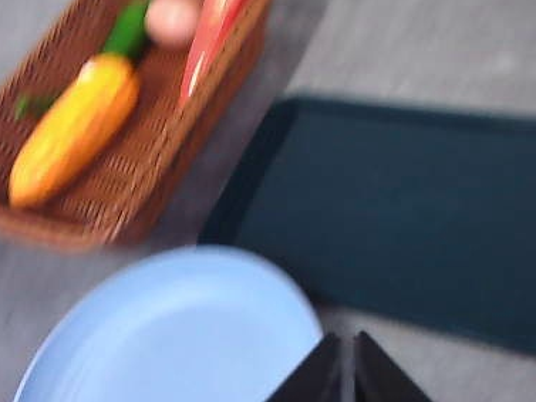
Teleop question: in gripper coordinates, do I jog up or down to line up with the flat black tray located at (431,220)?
For pointing at the flat black tray located at (431,220), the required vertical shift in gripper coordinates is down.
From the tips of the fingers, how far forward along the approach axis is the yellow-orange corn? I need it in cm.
37.3 centimetres along the approach axis.
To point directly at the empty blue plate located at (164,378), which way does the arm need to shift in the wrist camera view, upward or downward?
Move down in the image.
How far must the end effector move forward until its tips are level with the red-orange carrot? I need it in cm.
About 41.2 centimetres along the axis.
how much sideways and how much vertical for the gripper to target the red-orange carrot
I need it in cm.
10.2 centimetres left and 2.3 centimetres up in the gripper frame.
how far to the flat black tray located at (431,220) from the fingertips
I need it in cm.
approx 28.8 centimetres
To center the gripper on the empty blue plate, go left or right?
Pretty sure it's left.
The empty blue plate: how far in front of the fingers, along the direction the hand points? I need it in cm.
Roughly 22.5 centimetres.
